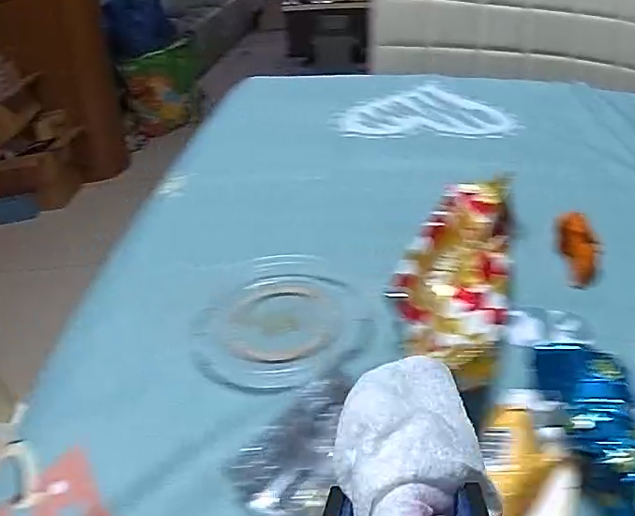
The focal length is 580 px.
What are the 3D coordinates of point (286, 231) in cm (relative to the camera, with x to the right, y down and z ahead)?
(-1.9, -1.7, 36.2)

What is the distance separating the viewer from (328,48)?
123.71 inches

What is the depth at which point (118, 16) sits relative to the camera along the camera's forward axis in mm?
2433

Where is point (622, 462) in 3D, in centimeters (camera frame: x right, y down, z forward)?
(10.2, 6.7, 16.6)

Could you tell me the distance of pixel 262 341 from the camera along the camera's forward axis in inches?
11.02

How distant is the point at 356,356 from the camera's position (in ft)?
0.868

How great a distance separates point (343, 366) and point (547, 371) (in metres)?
0.091

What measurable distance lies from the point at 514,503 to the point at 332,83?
514mm

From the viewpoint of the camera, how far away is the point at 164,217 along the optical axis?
39.5cm

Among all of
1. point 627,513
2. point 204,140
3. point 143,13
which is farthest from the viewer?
point 143,13

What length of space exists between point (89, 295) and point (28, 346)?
4.438ft

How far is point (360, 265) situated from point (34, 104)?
219.2 cm

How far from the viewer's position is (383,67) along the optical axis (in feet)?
2.367

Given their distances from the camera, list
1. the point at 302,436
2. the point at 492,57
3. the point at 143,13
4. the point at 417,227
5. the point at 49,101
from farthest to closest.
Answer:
the point at 143,13 → the point at 49,101 → the point at 492,57 → the point at 417,227 → the point at 302,436

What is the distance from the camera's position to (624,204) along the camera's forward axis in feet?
1.217

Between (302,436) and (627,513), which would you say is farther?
(302,436)

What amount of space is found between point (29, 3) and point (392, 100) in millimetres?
1981

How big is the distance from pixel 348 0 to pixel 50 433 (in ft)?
10.761

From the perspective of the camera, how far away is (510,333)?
269 mm

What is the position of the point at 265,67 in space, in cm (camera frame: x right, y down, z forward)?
(-33.1, -114.9, 334.5)

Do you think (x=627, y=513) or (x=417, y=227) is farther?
(x=417, y=227)

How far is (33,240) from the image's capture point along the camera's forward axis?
196.6cm

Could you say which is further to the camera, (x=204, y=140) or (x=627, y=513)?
(x=204, y=140)
